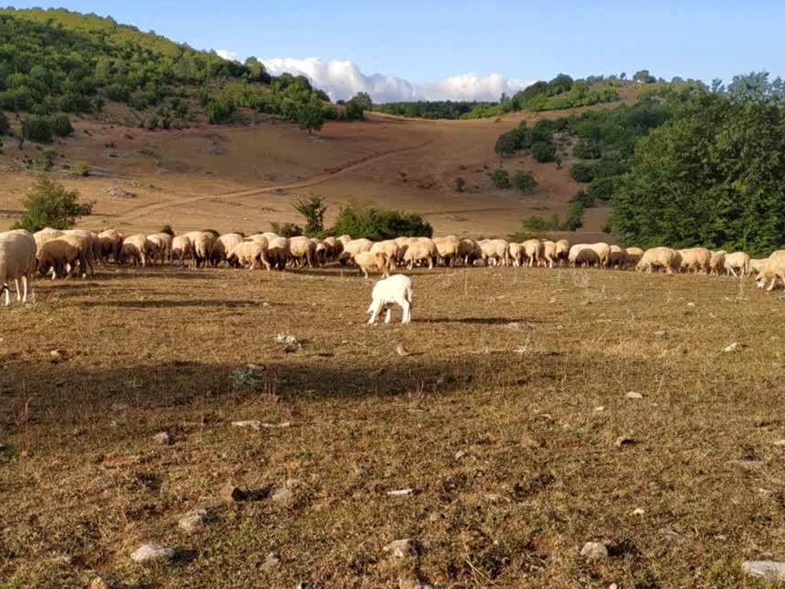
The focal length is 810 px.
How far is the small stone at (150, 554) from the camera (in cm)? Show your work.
Endpoints: (129, 555), (175, 550)
Physical size: about 25.3 cm
Apparent size = sqrt((175 - 129)^2 + (555 - 550)^2) = 46 px
Depth = focal length * physical size / apparent size = 810 * 25.3 / 46 = 445.5 cm
